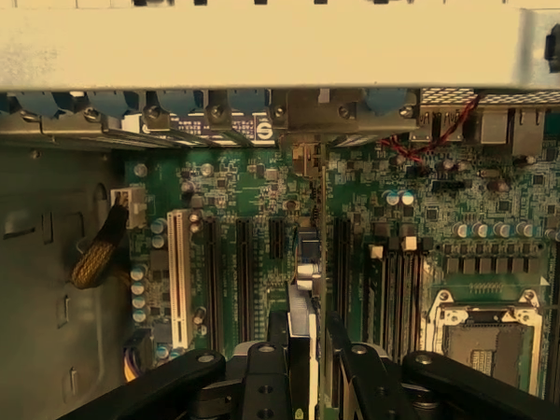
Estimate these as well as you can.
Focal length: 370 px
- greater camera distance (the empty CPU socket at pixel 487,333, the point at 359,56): empty CPU socket at pixel 487,333
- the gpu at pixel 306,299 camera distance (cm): 14.9
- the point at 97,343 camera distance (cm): 20.7
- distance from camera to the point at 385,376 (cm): 9.0
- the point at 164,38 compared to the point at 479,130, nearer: point at 164,38
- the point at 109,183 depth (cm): 22.2
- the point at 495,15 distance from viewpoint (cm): 7.5
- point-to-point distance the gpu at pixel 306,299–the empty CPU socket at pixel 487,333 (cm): 16.0
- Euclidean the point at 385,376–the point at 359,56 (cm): 7.5
